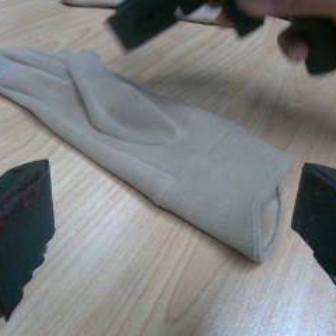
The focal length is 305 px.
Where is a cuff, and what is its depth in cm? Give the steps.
Position in the image: (261, 216)
Edge pixels: (196, 164), (282, 214)
Apparent size = sqrt((282 - 196)^2 + (214 - 164)^2) = 99 px
True size ≈ 5.4 cm
Depth = focal length * true size / apparent size = 305 * 5.4 / 99 = 16.6 cm
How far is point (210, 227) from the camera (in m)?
0.153
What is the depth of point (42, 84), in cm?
22.0
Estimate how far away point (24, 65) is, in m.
0.234
